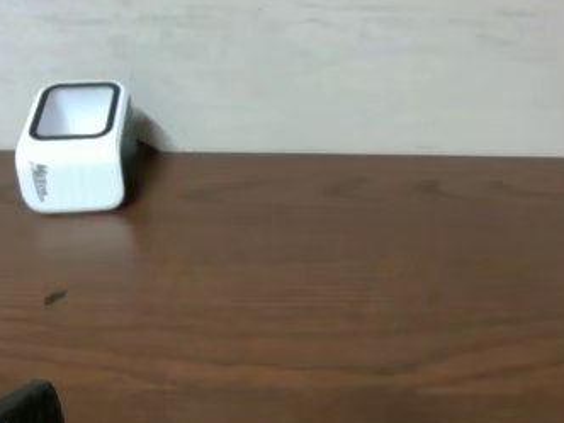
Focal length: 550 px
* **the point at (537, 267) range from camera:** 41.4 cm.
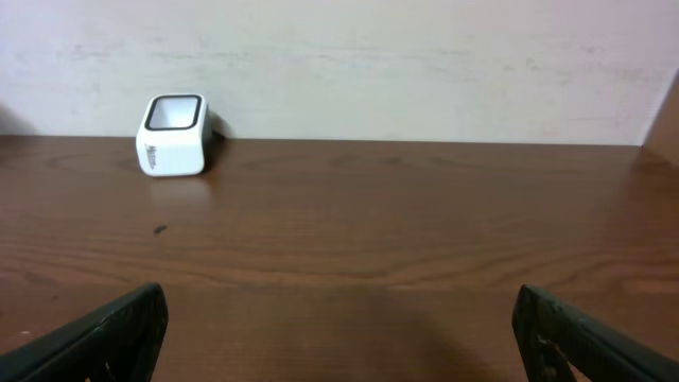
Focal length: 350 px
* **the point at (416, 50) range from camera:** 53.9 cm.
